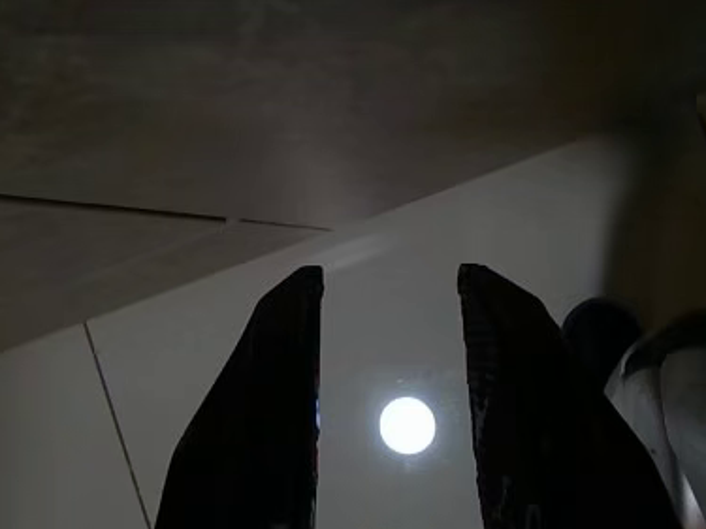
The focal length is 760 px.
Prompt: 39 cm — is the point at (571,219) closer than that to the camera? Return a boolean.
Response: false

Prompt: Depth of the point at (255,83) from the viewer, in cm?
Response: 15.1 cm

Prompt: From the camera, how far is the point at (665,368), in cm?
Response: 30.1 cm

